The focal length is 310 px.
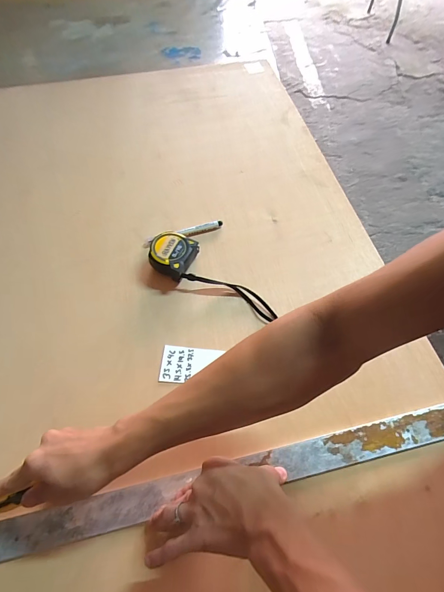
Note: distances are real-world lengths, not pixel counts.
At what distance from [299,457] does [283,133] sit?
0.631 m

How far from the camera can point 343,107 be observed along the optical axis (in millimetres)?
2096

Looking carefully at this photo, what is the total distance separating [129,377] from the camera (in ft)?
1.381

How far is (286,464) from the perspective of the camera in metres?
0.371

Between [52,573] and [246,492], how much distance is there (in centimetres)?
23.3

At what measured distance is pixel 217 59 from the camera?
0.860m

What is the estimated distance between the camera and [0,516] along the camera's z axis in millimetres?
341

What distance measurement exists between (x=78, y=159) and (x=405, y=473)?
73.5cm

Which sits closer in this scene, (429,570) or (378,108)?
(429,570)

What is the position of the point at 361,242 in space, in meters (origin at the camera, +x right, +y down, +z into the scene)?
(0.244, -0.093, 0.546)

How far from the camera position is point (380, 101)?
7.033 feet

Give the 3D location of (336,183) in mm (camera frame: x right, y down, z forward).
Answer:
(225, -222, 616)

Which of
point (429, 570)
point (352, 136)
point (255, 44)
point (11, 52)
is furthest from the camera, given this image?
point (352, 136)

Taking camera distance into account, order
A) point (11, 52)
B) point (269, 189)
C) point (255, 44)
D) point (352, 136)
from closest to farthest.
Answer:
1. point (269, 189)
2. point (11, 52)
3. point (255, 44)
4. point (352, 136)

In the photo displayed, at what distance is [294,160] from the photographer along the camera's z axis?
64.5cm

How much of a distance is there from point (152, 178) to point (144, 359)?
35.5 cm

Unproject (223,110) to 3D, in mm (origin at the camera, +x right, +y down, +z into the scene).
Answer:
(3, -428, 729)

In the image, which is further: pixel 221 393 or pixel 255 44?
pixel 255 44

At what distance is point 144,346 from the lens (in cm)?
44.4

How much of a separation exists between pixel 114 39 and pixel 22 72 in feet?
0.882

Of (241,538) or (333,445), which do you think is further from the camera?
(333,445)

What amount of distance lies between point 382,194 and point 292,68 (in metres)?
1.246

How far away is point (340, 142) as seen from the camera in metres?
1.916
